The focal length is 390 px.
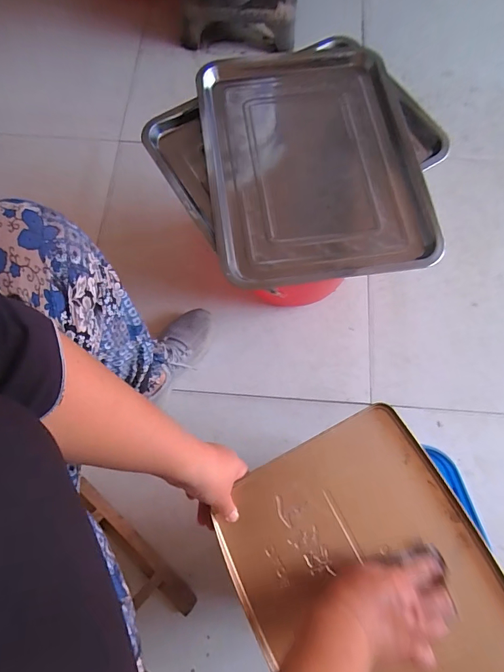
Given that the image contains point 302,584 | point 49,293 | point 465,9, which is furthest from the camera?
point 465,9

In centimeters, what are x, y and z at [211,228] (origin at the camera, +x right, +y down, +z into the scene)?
(-5.5, -14.7, 53.6)

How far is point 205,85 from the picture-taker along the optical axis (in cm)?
58.9

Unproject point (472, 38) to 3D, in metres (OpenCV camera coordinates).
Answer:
(0.554, -0.744, 0.978)

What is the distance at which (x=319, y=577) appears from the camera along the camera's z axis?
0.461 metres

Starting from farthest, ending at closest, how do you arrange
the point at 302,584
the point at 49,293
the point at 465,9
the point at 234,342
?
the point at 465,9 > the point at 234,342 > the point at 302,584 > the point at 49,293

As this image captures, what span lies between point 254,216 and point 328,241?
10.5 cm

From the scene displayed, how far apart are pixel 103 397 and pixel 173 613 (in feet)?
1.798

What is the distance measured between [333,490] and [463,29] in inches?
45.52

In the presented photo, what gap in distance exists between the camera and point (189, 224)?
91.1 cm

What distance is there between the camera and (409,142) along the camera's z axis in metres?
0.549

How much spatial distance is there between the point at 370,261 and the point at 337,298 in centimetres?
30.8

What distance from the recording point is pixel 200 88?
0.588 metres

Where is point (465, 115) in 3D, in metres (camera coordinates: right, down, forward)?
(0.520, -0.538, 0.952)

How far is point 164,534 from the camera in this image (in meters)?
0.720

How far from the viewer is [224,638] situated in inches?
25.46

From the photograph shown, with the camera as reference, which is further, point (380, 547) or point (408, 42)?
point (408, 42)

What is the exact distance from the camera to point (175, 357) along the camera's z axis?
2.316ft

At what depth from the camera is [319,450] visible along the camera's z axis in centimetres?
49.6

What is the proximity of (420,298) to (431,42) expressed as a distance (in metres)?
0.693

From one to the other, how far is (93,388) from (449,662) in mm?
494

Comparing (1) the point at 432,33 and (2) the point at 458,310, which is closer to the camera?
(2) the point at 458,310

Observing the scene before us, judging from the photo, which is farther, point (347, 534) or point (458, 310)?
point (458, 310)
